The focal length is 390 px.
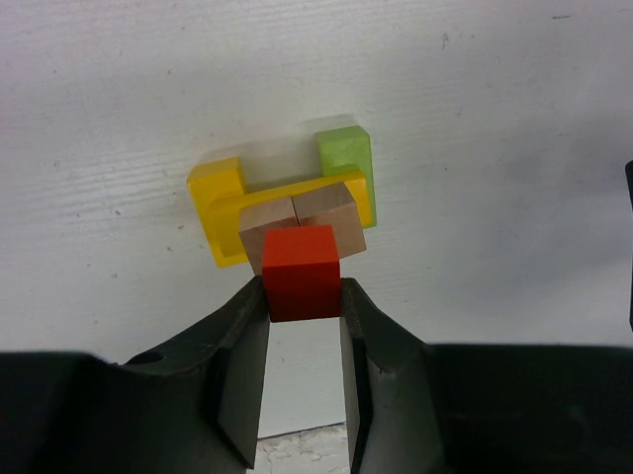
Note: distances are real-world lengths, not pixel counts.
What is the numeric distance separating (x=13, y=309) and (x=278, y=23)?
218 millimetres

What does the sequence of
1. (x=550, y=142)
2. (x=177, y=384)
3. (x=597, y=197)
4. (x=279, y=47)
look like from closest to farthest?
(x=177, y=384), (x=279, y=47), (x=550, y=142), (x=597, y=197)

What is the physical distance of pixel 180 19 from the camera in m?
0.17

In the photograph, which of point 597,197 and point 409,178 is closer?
point 409,178

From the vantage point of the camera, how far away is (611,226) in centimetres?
27.5

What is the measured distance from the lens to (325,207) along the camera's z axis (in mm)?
161

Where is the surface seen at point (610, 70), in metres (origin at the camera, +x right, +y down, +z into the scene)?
(0.165, -0.098, 0.219)

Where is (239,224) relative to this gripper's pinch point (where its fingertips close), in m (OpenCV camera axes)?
(-0.027, -0.031, 0.018)

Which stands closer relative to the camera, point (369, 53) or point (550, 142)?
point (369, 53)

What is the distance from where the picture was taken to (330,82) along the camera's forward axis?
19.5cm

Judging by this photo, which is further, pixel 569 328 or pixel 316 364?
pixel 569 328

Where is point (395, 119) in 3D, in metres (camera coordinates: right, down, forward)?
(0.039, -0.065, 0.209)

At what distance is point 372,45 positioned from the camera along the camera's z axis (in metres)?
0.19

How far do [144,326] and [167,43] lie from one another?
0.16 meters

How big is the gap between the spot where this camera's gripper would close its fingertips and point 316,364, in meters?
0.15

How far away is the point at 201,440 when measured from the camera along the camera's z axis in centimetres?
6.3

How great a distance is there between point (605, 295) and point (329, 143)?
270 mm

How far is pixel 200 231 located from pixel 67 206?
0.07 metres

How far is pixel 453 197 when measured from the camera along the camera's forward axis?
0.24m

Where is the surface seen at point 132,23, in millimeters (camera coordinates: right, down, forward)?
(-85, -97, 170)

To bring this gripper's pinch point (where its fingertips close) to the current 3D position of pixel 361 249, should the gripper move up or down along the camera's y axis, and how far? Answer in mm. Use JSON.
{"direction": "up", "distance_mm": 20}

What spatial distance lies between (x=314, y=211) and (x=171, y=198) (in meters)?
0.09

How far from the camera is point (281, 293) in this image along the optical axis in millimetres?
133

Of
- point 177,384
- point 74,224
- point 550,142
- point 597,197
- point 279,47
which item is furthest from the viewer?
point 597,197

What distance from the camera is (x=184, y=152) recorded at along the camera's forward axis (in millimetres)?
199

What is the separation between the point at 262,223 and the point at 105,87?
0.338ft

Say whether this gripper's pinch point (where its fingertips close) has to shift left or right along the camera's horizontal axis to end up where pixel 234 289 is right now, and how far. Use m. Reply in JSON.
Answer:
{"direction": "left", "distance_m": 0.047}
